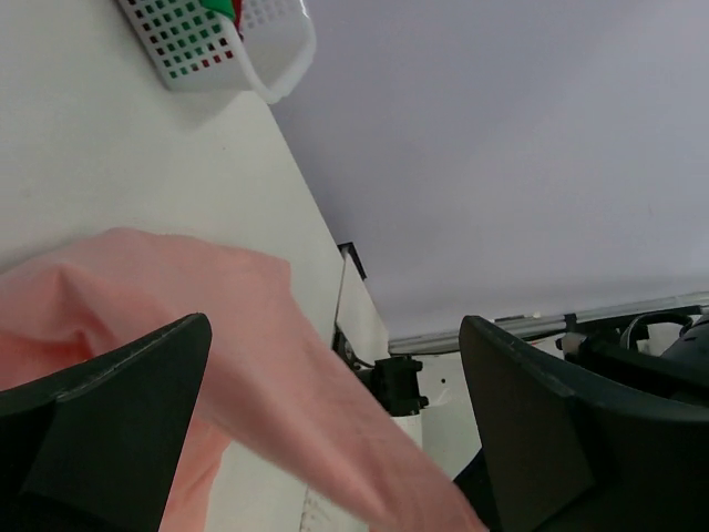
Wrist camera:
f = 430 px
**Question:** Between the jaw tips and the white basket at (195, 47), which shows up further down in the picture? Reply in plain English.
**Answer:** The jaw tips are further down in the picture.

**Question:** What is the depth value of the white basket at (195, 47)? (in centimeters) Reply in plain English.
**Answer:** In camera coordinates, the white basket at (195, 47) has a depth of 36.9 cm.

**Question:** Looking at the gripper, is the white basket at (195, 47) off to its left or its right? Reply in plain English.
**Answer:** In this image, the white basket at (195, 47) sits on the gripper's left.

